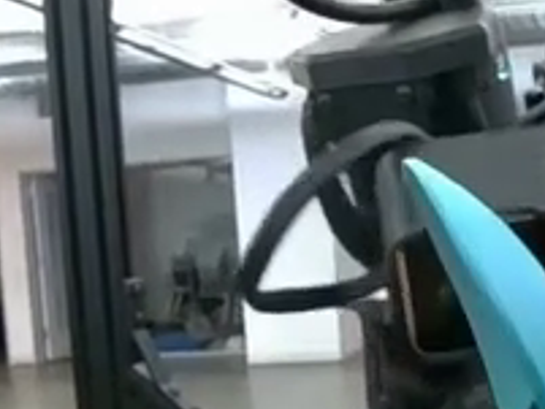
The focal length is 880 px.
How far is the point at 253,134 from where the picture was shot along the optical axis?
536.1cm

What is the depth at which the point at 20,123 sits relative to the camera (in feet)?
18.270

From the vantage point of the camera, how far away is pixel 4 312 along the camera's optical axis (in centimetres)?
555.6

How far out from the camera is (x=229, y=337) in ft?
17.533

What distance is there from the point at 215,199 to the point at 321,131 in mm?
5133

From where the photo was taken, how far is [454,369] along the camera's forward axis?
20.9cm

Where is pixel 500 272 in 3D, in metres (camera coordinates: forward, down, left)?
(0.090, 0.007, -0.024)

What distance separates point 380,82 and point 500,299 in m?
0.170

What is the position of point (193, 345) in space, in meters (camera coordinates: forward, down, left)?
(5.365, 0.837, 0.435)

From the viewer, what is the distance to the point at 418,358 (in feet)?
0.693

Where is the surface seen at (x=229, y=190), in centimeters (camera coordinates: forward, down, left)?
(538.0, -7.2, 22.2)

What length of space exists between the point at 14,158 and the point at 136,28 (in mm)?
1040

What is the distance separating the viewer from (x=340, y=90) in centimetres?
26.0

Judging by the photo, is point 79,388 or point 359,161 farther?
point 79,388

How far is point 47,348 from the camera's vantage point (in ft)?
17.947

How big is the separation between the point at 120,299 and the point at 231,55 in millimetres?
4803

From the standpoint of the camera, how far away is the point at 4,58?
547.1 centimetres

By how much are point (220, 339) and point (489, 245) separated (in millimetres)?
5305

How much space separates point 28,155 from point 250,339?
164.4cm
